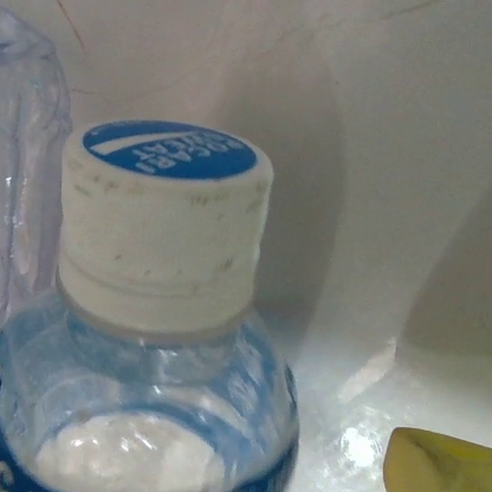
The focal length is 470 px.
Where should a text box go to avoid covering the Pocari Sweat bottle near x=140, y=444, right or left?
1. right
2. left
1

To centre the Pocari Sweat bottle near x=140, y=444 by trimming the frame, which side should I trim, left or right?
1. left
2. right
2

